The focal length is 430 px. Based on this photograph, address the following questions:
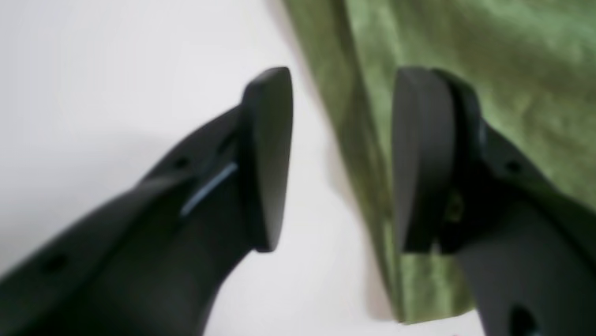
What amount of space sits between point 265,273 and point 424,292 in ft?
0.22

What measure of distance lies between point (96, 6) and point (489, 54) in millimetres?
179

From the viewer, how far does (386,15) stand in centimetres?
16.5

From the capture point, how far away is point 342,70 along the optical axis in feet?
0.57

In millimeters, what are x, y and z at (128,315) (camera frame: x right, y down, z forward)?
(-24, 21, 68)

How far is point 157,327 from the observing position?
2.93 inches

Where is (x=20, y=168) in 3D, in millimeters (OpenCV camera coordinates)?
(-138, -1, 233)

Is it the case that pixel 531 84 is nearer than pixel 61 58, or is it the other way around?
pixel 531 84

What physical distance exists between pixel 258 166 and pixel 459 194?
0.04 metres

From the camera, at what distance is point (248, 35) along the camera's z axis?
184 millimetres

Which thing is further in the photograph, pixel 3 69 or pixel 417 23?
pixel 3 69

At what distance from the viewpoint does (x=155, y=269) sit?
0.07m

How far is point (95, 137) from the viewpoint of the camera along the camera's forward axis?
0.22 m

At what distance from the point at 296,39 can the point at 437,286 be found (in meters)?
0.12

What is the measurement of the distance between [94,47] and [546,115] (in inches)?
7.96

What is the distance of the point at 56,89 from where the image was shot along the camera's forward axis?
0.723 ft

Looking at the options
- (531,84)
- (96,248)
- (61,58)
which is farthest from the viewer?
(61,58)

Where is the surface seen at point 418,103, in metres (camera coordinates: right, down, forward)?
(0.026, -0.014, 0.088)

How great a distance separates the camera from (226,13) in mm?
186

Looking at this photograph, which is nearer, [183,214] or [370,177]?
[183,214]

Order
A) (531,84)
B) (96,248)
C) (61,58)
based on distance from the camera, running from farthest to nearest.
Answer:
(61,58), (531,84), (96,248)

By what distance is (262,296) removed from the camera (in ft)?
0.65

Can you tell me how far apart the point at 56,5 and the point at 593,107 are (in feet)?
0.80
